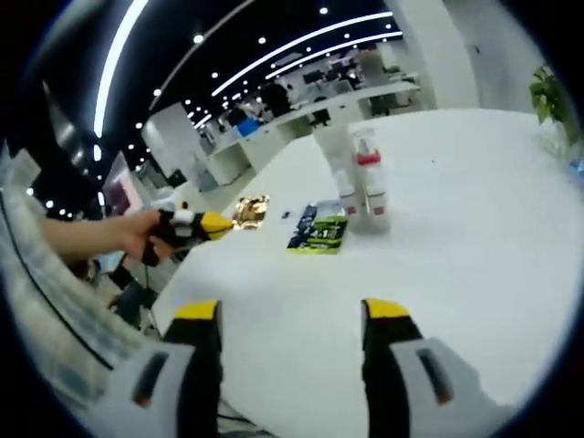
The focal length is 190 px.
Prompt: I'd like the distance from the camera to the spot at pixel (322, 317).
Response: 25.2 centimetres.

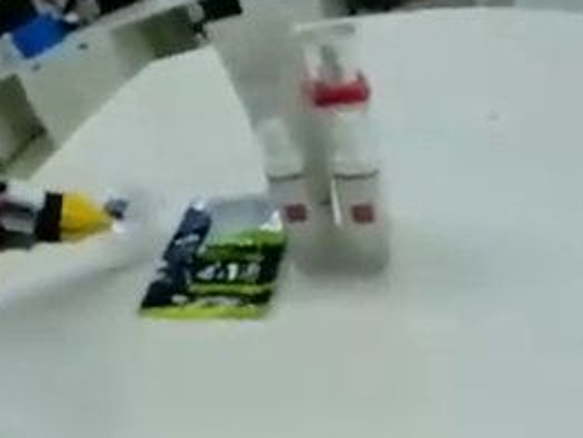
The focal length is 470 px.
Prompt: I'd like the distance from the camera to the spot at pixel (372, 7).
Response: 321.3 centimetres.

